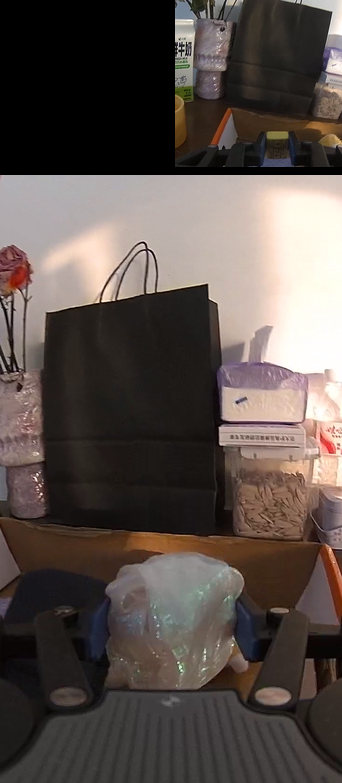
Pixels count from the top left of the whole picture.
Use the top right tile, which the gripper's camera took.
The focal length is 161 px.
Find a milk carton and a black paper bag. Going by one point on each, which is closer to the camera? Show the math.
Milk carton: pixel (182, 60), depth ≈ 36.5 cm
Black paper bag: pixel (278, 55), depth ≈ 43.9 cm
Compare the depths: 36.5 < 43.9
Closer: milk carton
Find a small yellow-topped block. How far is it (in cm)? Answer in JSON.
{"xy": [277, 144], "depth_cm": 12.7}
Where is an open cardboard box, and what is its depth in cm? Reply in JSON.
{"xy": [300, 126], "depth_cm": 31.9}
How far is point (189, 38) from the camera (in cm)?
35.6
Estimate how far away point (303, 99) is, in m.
0.481
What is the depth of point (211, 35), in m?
0.387
